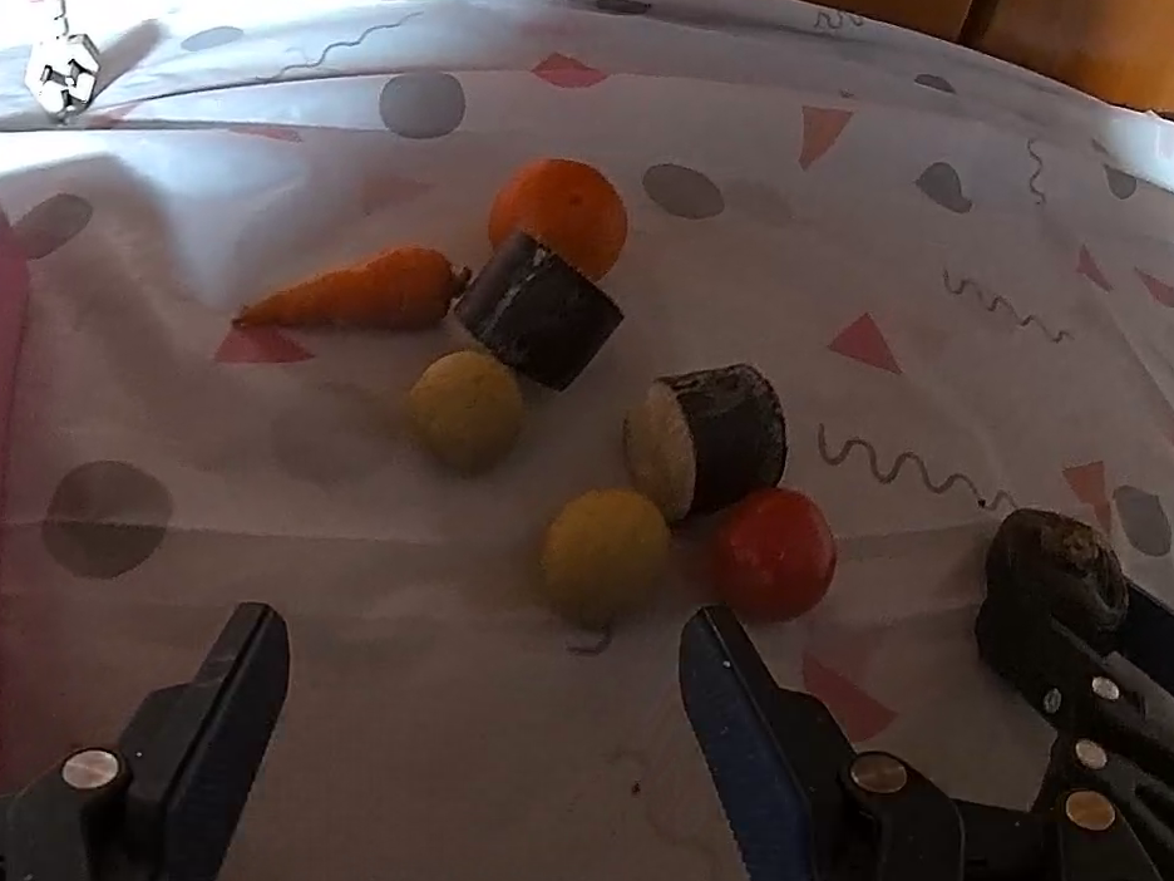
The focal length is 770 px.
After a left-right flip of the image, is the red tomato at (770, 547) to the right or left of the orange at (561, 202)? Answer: Left.
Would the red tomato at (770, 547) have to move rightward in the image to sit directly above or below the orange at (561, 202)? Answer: No.
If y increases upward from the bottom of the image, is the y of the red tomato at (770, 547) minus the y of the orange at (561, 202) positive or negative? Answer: Negative.
